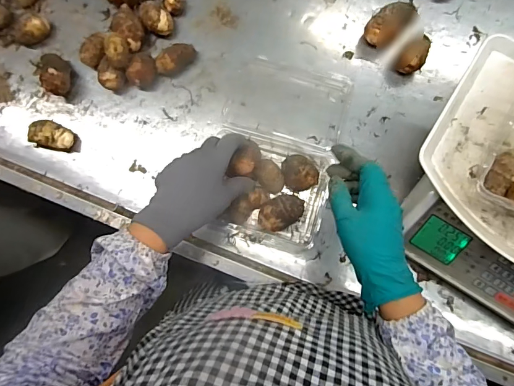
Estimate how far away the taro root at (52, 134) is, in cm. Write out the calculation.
Opposite edges: (27, 130), (77, 141)
Real span ≈ 7.7 cm
Span in the image = √((77 − 27)² + (141 − 130)²) = 51 px
Focal length ≈ 380 px
Distance from the camera = focal length × real span / span in the image = 380 × 7.7 / 51 = 57.4 cm
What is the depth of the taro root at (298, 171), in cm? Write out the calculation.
Opposite edges: (297, 154), (297, 193)
Real span ≈ 5.5 cm
Span in the image = 193 − 154 = 39 px
Distance from the camera = focal length × real span / span in the image = 380 × 5.5 / 39 = 53.6 cm
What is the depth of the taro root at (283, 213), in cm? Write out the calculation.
Opposite edges: (260, 228), (302, 200)
Real span ≈ 7.1 cm
Span in the image = √((302 − 260)² + (228 − 200)²) = 50 px
Distance from the camera = focal length × real span / span in the image = 380 × 7.1 / 50 = 54.0 cm
